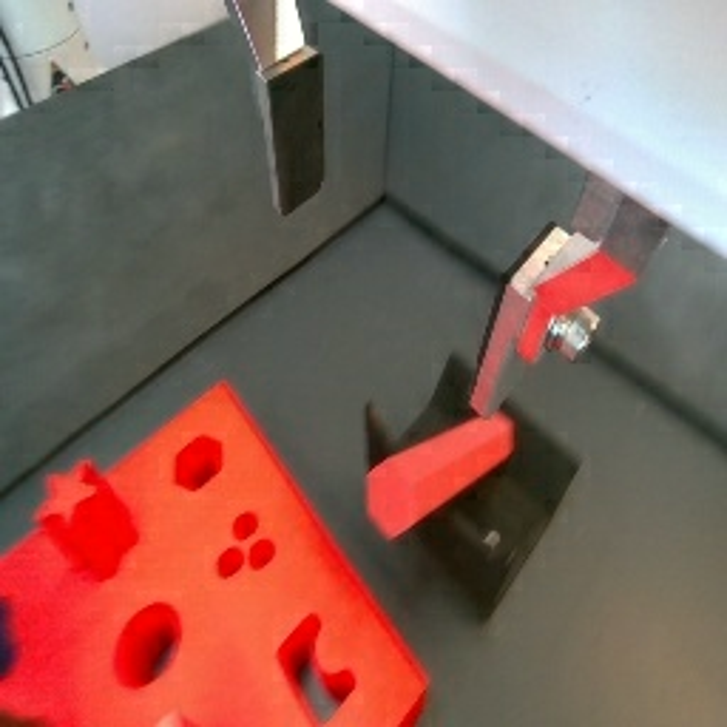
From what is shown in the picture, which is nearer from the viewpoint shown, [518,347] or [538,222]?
[518,347]

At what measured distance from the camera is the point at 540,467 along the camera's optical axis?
33.7cm

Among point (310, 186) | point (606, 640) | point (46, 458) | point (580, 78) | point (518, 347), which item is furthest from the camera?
point (46, 458)

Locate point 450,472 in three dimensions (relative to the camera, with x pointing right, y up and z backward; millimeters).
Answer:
(57, -48, -266)

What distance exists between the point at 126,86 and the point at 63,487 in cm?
30.8

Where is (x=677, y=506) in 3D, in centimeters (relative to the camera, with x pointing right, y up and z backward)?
(24.8, -8.1, -33.9)

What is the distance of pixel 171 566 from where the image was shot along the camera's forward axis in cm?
28.7

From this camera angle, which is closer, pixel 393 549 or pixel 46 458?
pixel 393 549

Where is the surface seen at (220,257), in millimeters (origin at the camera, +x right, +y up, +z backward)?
(-141, 86, -463)

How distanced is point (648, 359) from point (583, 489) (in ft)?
0.39

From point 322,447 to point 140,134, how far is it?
0.29 metres

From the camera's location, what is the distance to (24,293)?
38.5 cm

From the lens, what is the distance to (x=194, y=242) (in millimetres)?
452

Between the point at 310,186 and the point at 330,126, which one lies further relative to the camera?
the point at 330,126

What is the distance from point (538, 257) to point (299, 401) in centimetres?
32.8

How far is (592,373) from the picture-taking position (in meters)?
0.41

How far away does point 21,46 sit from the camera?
19.52 inches

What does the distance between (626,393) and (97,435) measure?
0.48 m

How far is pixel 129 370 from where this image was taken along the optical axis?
423 millimetres

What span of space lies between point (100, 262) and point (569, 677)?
45.6 cm

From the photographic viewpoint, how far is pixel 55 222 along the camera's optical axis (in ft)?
1.30

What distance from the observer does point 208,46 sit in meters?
0.46

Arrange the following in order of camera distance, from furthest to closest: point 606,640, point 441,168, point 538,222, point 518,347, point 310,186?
point 441,168
point 538,222
point 606,640
point 310,186
point 518,347
